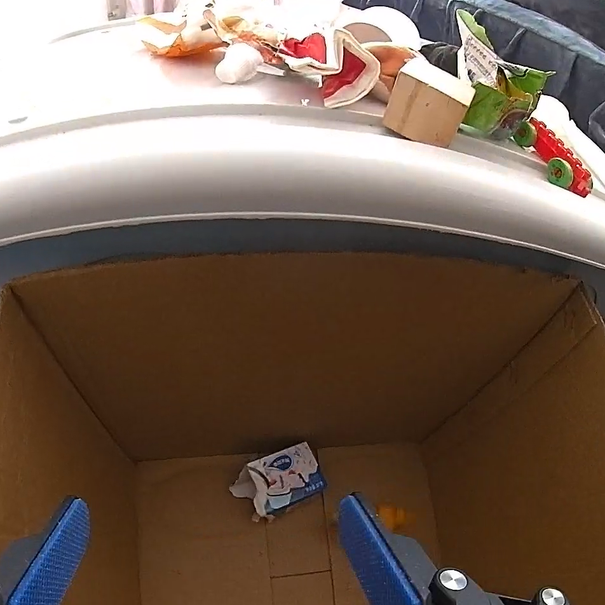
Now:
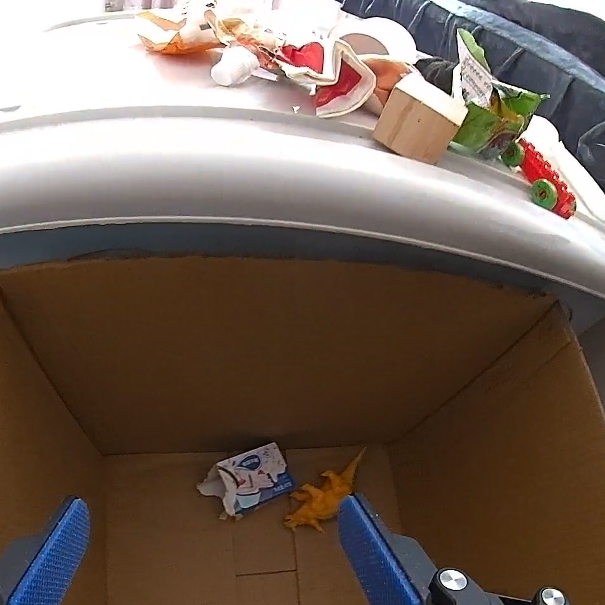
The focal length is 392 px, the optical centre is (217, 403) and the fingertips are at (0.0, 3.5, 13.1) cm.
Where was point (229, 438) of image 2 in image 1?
[259, 439]
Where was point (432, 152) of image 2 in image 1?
[443, 136]
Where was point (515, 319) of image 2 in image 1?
[539, 304]
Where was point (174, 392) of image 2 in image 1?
[201, 395]
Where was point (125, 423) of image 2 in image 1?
[153, 427]
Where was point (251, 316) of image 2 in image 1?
[272, 314]
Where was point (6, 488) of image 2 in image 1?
[32, 495]
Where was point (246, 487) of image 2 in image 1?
[277, 487]
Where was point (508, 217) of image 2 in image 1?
[523, 197]
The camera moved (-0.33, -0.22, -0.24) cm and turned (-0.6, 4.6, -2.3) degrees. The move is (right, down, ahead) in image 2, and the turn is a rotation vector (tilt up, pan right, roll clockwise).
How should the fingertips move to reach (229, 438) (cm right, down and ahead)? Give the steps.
In image 1: (259, 439)
Lens distortion: small
Without the rotation = (259, 439) rotated by (0.6, -4.6, 2.3) degrees = (226, 436)
Shift in x = 226 - 229 = -3 px, too small to triangulate
Depth ≈ 39.9 cm
Right of the camera = (x - centre x) * depth / focal length = (229 - 217) * 39.9 / 392 = 1.2 cm
Down from the camera = (y - centre y) * depth / focal length = (438 - 403) * 39.9 / 392 = 3.6 cm
Offset = (right, down, depth) - fingertips = (1.2, 3.6, 39.9) - (0.0, 3.5, 13.1) = (1.2, 0.1, 26.8) cm
If I closed now, would that point be between the fingertips? no
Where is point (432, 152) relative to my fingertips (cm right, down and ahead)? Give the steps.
In image 1: (443, 136)
Lens distortion: too large to triangulate
Depth ≈ 13.8 cm
Right of the camera ≈ 10.4 cm
Down from the camera ≈ -12.1 cm
Offset = (right, down, depth) - fingertips = (10.4, -12.1, 13.8) - (0.0, 3.5, 13.1) = (10.4, -15.6, 0.7) cm
If I closed now, would that point be between the fingertips? no
